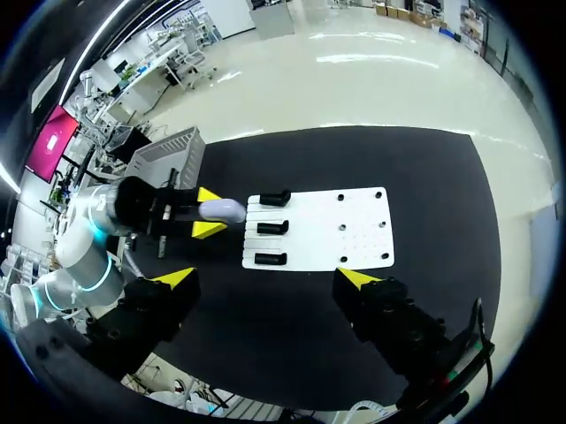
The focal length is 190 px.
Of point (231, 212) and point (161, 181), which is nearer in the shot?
point (231, 212)

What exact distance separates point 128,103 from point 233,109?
276.1cm

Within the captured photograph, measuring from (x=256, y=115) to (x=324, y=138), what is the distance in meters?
1.480

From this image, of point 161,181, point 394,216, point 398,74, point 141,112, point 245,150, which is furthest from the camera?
point 141,112

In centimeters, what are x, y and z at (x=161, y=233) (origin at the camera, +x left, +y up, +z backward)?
(15.6, -3.8, -22.8)

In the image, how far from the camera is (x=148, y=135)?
2.324 m

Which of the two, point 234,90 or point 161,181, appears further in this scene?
point 234,90

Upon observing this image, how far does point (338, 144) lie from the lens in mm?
408

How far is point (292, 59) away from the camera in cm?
198.5

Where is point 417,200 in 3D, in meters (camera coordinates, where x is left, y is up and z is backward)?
(-0.306, 0.013, -0.308)

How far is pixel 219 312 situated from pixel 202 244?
0.163 metres

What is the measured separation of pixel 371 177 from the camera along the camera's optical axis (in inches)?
14.05

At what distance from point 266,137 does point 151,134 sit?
273.4 cm

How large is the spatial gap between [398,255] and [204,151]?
1.877 ft

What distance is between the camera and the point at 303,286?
0.321 metres

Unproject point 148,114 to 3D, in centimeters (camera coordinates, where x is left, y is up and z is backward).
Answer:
(242.2, 179.7, -272.6)

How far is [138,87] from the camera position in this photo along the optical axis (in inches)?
91.40

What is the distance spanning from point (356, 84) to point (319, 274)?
1.977 meters

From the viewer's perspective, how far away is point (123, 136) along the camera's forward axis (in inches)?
60.20

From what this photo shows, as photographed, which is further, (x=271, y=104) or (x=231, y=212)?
(x=271, y=104)

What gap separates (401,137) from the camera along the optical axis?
366 millimetres

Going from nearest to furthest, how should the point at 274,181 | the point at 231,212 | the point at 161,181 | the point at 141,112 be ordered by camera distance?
1. the point at 231,212
2. the point at 274,181
3. the point at 161,181
4. the point at 141,112

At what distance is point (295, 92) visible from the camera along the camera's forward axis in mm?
1669
